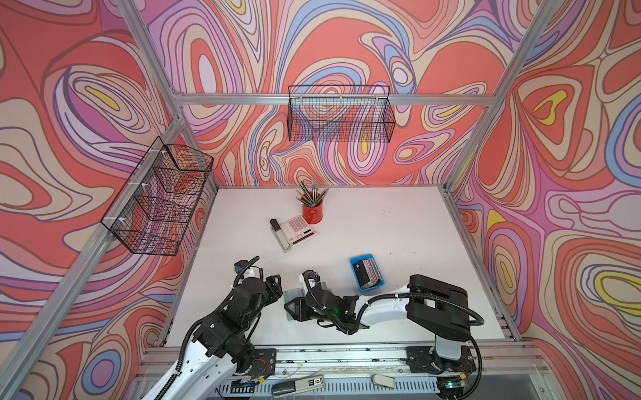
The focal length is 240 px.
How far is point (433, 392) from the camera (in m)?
0.707
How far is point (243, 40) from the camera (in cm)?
80.6
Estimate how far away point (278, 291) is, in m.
0.697
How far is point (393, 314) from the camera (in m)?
0.534
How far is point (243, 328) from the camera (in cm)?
55.3
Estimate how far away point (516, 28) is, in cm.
78.3
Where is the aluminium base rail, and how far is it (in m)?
(280, 360), 0.758 m
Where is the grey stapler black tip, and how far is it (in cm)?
(275, 227), 102.1 cm
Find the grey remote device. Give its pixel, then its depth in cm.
(295, 386), 66.6 cm
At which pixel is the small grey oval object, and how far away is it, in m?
(379, 379), 0.691 m
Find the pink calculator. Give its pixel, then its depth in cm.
(296, 231), 103.7 cm
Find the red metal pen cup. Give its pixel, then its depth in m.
(313, 215), 1.046 m
